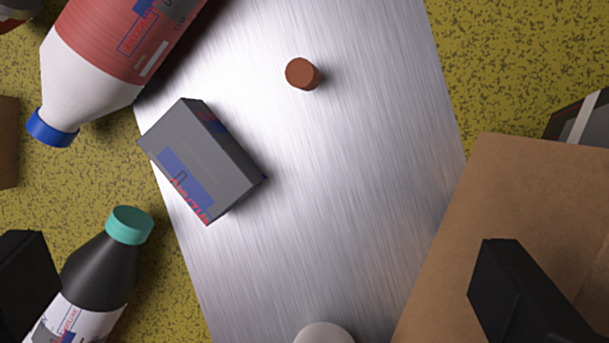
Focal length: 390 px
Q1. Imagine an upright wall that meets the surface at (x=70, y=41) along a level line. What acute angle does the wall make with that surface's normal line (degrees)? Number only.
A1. 1

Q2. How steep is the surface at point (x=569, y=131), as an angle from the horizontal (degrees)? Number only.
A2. 90

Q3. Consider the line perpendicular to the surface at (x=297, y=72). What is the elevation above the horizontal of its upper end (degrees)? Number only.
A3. 90

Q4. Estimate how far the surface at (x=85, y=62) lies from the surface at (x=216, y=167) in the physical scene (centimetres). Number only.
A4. 10.0

